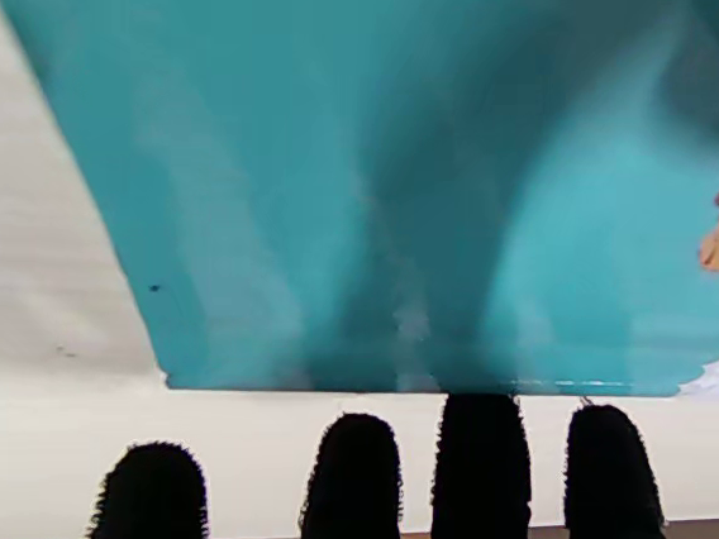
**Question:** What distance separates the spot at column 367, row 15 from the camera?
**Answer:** 7.2 centimeters

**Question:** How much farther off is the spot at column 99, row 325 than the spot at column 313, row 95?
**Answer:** 5.8 centimeters

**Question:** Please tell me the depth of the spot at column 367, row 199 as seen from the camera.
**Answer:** 9.7 centimeters

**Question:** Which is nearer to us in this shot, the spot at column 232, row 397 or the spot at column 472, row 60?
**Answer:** The spot at column 472, row 60

